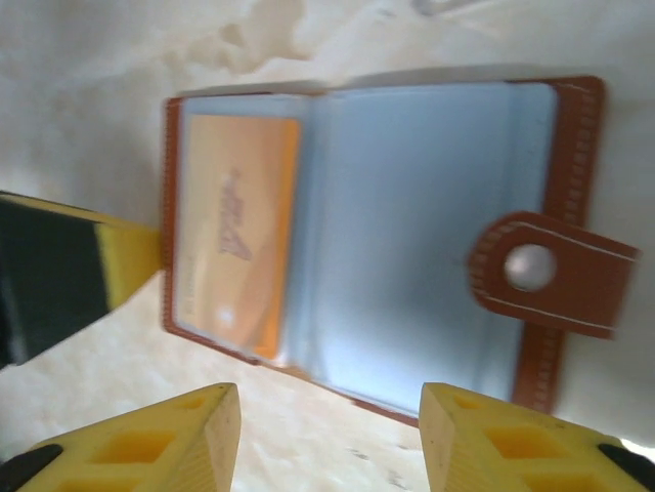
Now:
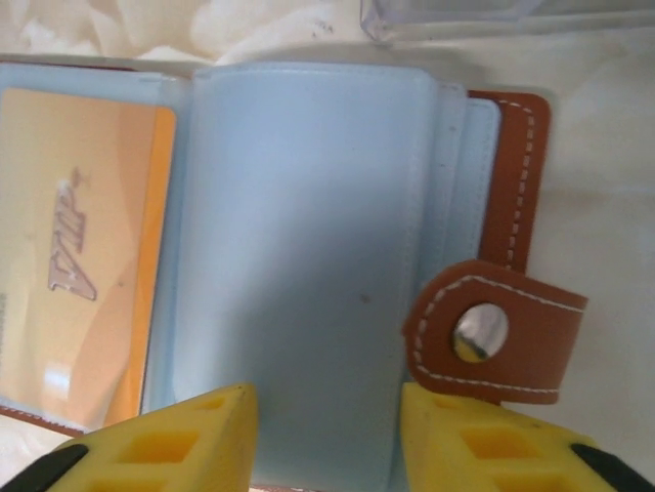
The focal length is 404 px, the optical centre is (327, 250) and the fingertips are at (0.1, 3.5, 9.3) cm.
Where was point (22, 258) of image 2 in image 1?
[201, 232]
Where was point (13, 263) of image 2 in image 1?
[196, 236]
